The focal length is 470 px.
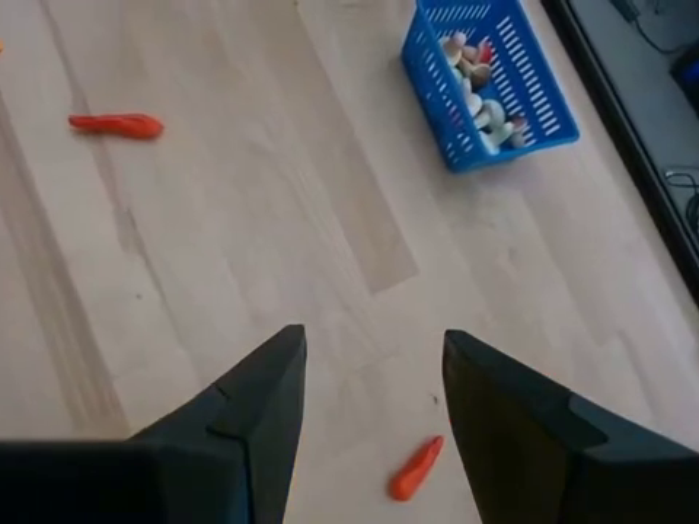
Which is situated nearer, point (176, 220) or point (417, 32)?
point (176, 220)

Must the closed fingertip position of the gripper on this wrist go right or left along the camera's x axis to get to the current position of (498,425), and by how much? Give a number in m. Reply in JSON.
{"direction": "right", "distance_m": 0.018}

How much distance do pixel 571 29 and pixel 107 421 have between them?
1.893 feet

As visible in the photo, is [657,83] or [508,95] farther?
[657,83]

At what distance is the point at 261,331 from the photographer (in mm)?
322

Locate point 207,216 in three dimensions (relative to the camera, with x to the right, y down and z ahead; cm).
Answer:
(-10.0, -3.2, 32.8)

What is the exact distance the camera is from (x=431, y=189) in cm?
40.9

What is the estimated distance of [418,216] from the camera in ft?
1.302

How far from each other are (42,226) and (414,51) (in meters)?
0.320

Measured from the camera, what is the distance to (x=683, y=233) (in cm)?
50.2

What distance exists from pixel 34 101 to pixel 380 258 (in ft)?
0.867

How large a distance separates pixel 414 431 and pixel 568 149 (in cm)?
33.2

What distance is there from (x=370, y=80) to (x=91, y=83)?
8.75 inches

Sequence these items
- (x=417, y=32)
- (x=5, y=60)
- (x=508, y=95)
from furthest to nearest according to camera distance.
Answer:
1. (x=508, y=95)
2. (x=417, y=32)
3. (x=5, y=60)

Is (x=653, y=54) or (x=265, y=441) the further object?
(x=653, y=54)

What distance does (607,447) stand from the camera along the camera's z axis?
0.059m

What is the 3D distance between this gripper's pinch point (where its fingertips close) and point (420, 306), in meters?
0.271

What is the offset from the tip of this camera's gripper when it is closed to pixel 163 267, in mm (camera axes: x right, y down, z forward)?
(-130, -16, 199)

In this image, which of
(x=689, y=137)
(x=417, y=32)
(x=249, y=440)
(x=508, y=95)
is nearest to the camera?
(x=249, y=440)

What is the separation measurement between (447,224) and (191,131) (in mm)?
219

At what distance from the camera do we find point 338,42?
1.350ft

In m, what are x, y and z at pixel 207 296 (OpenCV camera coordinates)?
(-0.096, 0.023, 0.314)

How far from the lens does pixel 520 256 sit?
16.85 inches

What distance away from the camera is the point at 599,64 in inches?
20.42

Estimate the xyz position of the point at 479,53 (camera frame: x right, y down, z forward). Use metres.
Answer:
(0.122, -0.196, 0.445)

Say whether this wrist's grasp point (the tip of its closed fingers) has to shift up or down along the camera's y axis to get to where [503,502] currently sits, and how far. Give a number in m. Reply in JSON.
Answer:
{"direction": "down", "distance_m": 0.021}

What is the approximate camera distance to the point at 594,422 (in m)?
0.066
